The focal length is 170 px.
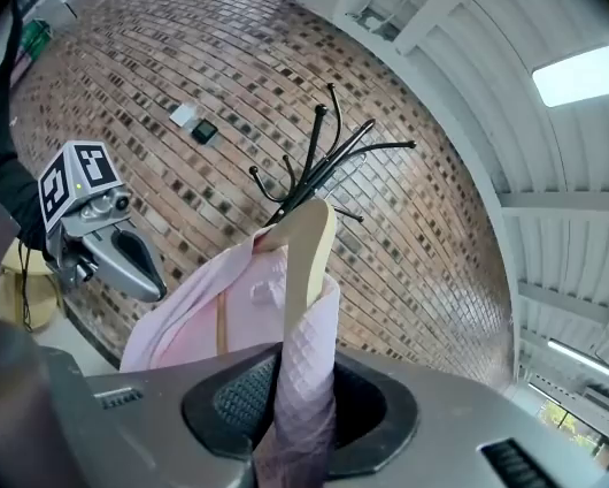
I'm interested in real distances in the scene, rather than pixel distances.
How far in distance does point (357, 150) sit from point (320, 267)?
1.518ft

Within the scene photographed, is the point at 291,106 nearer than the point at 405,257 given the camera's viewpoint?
Yes

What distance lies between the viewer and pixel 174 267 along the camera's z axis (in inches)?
26.49

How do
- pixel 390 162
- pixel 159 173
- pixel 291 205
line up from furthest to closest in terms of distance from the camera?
pixel 390 162
pixel 159 173
pixel 291 205

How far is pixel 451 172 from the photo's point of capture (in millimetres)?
897

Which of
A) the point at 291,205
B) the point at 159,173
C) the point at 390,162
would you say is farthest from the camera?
the point at 390,162

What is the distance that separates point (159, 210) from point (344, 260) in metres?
0.884

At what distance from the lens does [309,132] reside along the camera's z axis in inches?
28.44

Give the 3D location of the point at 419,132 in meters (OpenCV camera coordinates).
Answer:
(0.686, -0.670, 0.828)

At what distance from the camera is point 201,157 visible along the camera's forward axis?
2.136ft

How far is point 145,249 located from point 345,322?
886mm

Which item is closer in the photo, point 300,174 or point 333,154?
point 333,154

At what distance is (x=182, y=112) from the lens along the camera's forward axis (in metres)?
0.605

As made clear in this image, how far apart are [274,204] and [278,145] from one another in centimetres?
26.4

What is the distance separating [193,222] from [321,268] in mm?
754

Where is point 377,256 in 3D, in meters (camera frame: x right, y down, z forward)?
(0.371, 0.060, 0.840)

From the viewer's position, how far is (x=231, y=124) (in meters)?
0.658

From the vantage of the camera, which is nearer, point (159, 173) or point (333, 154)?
point (333, 154)

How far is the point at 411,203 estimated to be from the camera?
85.2 cm

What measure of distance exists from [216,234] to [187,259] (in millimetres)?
178

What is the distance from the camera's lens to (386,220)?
32.74 inches

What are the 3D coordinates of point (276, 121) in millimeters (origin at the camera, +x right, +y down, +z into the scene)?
(-127, -553, 691)

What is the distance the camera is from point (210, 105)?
0.628m
